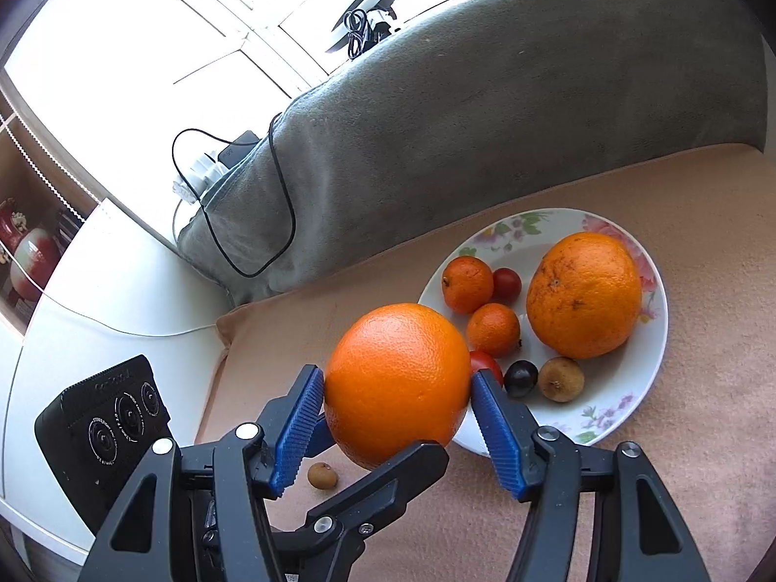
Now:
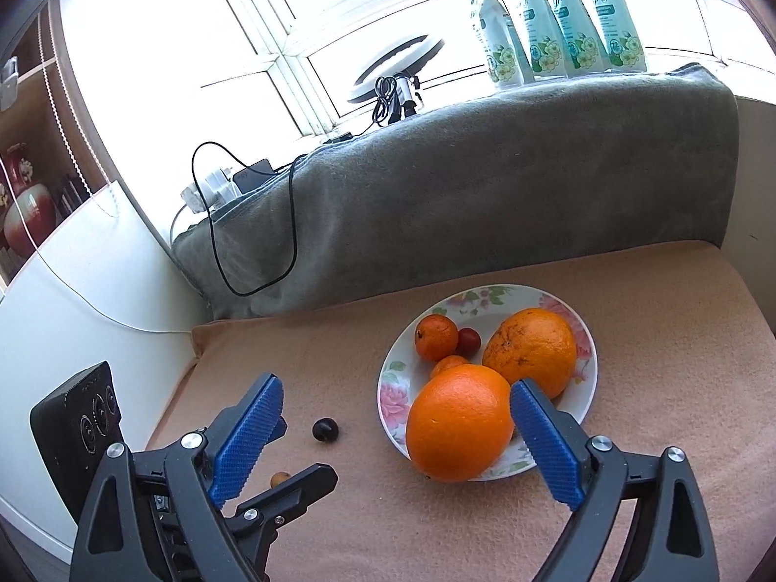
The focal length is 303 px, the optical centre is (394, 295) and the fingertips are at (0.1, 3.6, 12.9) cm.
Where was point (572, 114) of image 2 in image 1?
[576, 0]
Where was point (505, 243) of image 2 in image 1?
[530, 161]
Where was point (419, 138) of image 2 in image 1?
[399, 56]
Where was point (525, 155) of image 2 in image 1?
[531, 53]
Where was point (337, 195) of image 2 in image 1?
[323, 143]
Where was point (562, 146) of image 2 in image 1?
[573, 38]
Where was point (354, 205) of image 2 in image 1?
[343, 149]
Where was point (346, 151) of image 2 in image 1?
[322, 92]
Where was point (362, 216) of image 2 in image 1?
[356, 159]
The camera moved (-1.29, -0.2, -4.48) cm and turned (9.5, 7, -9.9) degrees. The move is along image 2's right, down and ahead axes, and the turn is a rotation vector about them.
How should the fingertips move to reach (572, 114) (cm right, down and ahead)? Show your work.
Same point in image 1: (576, 0)
Lens distortion: too large to triangulate
Depth ~ 18.1 cm
Right of the camera ~ 14.4 cm
Down from the camera ~ -14.7 cm
Offset = (right, down, depth) - fingertips = (14.4, -14.7, 18.1) - (0.1, 3.6, 12.9) = (14.3, -18.3, 5.2) cm
Would the fingertips close on that exact spot? no
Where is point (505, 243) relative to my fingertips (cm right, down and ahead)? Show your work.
Same point in image 1: (530, 161)
Lens distortion: too large to triangulate
Depth ~ 28.8 cm
Right of the camera ~ 11.3 cm
Down from the camera ~ -5.3 cm
Offset = (right, down, depth) - fingertips = (11.3, -5.3, 28.8) - (0.1, 3.6, 12.9) = (11.2, -8.9, 15.9) cm
Would the fingertips close on that exact spot? no
